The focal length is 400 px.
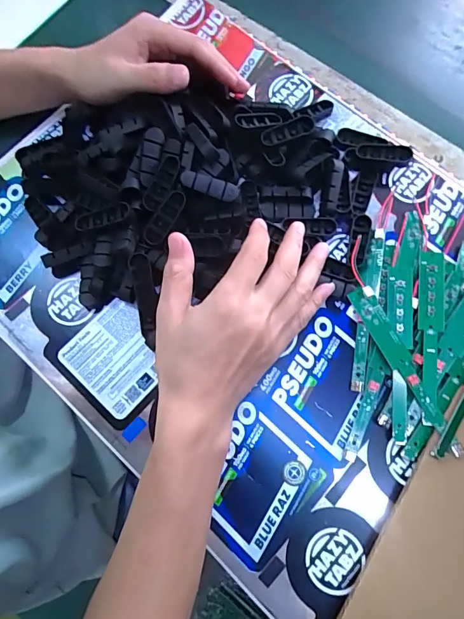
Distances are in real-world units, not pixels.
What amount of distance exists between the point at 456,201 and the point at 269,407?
0.250 m

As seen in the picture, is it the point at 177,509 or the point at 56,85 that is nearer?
the point at 177,509

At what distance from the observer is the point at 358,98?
1.320 ft

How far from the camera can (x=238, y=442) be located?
31.3 cm

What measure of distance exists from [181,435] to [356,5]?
712mm

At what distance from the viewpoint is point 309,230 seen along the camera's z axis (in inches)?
13.71

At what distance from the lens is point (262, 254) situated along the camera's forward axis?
279 millimetres

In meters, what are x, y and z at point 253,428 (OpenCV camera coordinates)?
(0.017, 0.094, 0.314)

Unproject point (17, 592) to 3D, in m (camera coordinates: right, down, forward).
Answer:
(-0.193, 0.255, 0.356)

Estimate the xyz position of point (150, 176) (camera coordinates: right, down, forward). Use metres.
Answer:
(-0.069, -0.114, 0.339)

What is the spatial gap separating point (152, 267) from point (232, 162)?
118mm

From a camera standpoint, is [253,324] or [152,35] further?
[152,35]

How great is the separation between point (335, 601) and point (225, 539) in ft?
0.288

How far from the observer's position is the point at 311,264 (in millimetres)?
307

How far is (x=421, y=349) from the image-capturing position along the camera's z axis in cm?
31.5

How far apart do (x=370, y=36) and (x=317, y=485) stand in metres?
0.749

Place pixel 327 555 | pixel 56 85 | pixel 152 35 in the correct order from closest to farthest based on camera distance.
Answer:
pixel 327 555
pixel 152 35
pixel 56 85

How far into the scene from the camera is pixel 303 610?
28.2 cm

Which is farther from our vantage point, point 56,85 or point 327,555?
point 56,85

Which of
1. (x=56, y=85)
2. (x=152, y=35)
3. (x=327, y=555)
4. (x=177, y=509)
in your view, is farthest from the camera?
(x=56, y=85)

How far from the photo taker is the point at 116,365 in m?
0.331

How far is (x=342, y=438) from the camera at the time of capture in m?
0.311

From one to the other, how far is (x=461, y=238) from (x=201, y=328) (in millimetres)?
247
